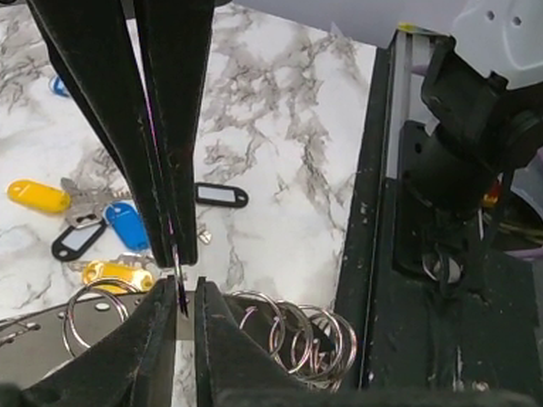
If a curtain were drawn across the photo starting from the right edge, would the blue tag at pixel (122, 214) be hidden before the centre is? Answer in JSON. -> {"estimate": "no"}
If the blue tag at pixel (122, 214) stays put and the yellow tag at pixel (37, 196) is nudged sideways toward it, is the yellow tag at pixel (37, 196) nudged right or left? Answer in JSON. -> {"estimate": "right"}
